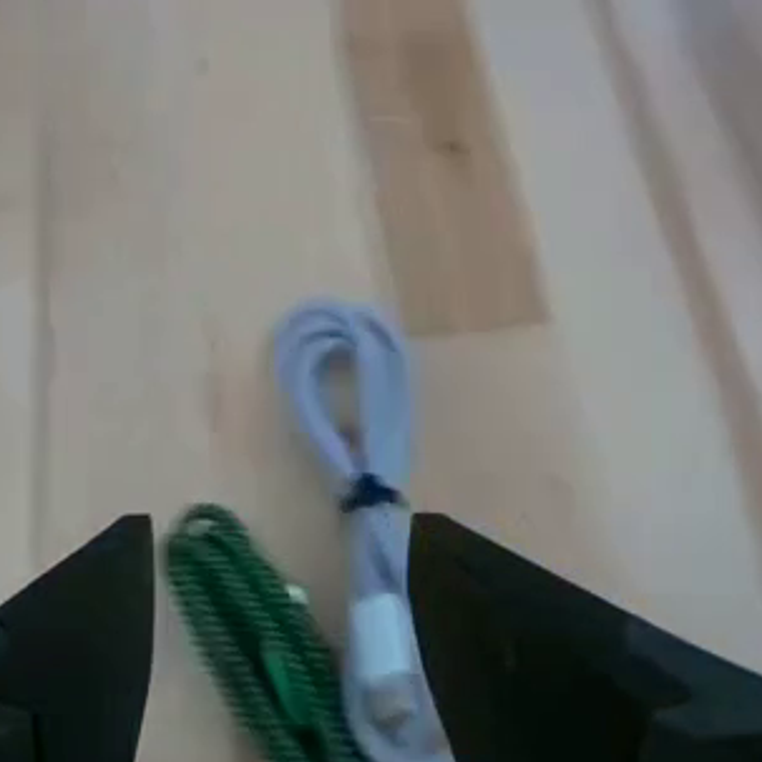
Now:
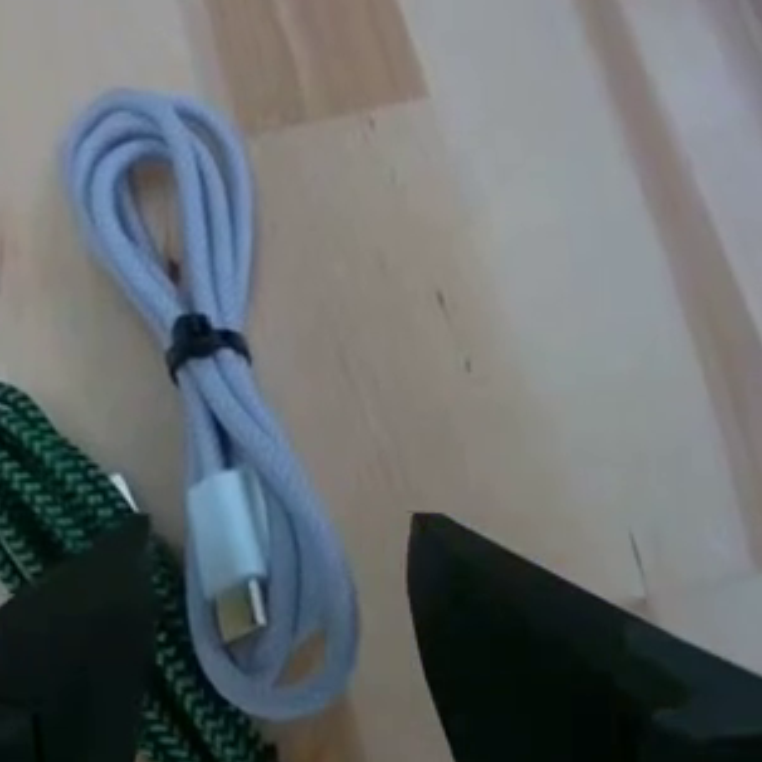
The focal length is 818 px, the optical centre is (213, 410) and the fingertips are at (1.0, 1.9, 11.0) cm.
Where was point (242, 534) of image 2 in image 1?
[396, 641]
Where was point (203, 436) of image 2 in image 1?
[366, 564]
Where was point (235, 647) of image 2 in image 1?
[384, 725]
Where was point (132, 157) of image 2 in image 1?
[325, 349]
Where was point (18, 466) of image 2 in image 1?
[227, 568]
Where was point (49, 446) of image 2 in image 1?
[249, 557]
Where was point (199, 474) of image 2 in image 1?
[362, 592]
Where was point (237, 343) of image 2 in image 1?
[397, 497]
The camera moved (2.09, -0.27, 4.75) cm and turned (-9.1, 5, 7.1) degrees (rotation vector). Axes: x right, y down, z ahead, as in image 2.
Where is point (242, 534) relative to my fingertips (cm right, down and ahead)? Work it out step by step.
In image 1: (396, 641)
Lens distortion: small
With the camera's turn undone = (396, 641) rotated by (9.1, -5, -7.1) degrees = (336, 485)
Parallax in x = 336 - 242 = 94 px
Pixels from centre = 336 - 213 = 123 px
Depth = (focal length * move right - pixels from centre * move ahead) / parallax = (818 * 2.09 - 123 * 4.75) / 94 = (1709.62 - 584.25) / 94 = 1125.37 / 94 = 12.0 cm
Right of the camera = (x - centre x) * depth / focal length = (242 - 213) * 12.0 / 818 = 0.4 cm
Down from the camera = (y - centre y) * depth / focal length = (534 - 410) * 12.0 / 818 = 1.8 cm
From the fingertips = (right, down, depth) - fingertips = (0.4, 1.8, 12.0) - (1.0, 1.9, 11.0) = (-0.6, -0.1, 1.0) cm
Would closing now pinch that exact spot? maybe
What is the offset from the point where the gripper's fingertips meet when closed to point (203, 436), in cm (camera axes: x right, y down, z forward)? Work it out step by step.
In image 1: (366, 564)
Lens distortion: small
With the camera's turn undone = (366, 564) rotated by (9.1, -5, -7.1) degrees = (301, 416)
Parallax in x = 301 - 203 = 98 px
Pixels from centre = 301 - 213 = 88 px
Depth = (focal length * move right - pixels from centre * move ahead) / parallax = (818 * 2.09 - 88 * 4.75) / 98 = (1709.62 - 418) / 98 = 1291.62 / 98 = 13.2 cm
Right of the camera = (x - centre x) * depth / focal length = (203 - 213) * 13.2 / 818 = -0.2 cm
Down from the camera = (y - centre y) * depth / focal length = (436 - 410) * 13.2 / 818 = 0.4 cm
From the fingertips = (right, down, depth) - fingertips = (-0.2, 0.4, 13.2) - (1.0, 1.9, 11.0) = (-1.2, -1.5, 2.2) cm
Would closing now pinch that exact spot? no
